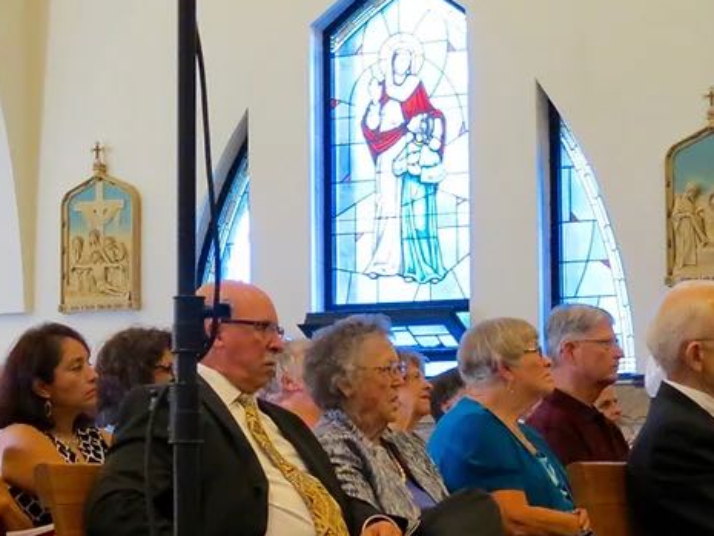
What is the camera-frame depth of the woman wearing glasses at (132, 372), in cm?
661.7
